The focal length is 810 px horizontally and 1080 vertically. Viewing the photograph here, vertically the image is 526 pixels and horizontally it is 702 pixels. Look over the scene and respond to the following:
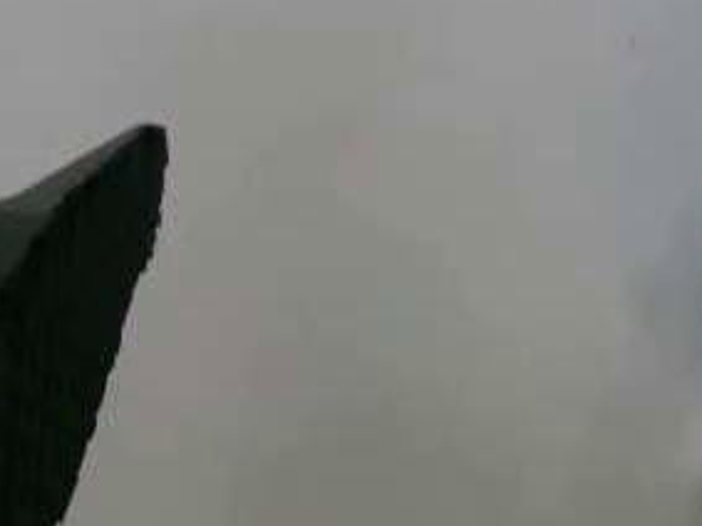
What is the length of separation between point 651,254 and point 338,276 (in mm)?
179

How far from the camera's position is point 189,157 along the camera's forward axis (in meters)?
0.45

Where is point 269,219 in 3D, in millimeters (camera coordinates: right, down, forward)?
(-44, -19, 451)

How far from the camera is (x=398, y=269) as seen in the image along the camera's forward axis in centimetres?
45.5

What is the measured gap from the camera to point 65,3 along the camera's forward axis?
0.43 meters

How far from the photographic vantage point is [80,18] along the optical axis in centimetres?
43.3

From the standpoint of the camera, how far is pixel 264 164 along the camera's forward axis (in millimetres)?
446

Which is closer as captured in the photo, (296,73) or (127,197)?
(127,197)

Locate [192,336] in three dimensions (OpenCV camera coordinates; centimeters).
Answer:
(-8.7, 2.9, 46.2)

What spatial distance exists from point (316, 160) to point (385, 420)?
0.390ft

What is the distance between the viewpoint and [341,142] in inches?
17.46

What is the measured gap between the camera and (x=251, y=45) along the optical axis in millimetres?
435

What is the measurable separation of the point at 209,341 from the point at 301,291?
0.181ft

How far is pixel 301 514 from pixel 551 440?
14.8cm

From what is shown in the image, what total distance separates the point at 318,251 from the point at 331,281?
14mm

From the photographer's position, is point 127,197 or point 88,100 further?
point 88,100

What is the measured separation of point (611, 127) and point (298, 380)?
206 mm

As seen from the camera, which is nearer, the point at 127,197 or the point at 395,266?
the point at 127,197

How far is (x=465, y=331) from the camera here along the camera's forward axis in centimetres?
46.1

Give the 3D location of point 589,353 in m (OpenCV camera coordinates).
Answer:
(0.139, 0.039, 0.462)

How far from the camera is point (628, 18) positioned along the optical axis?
43.0cm
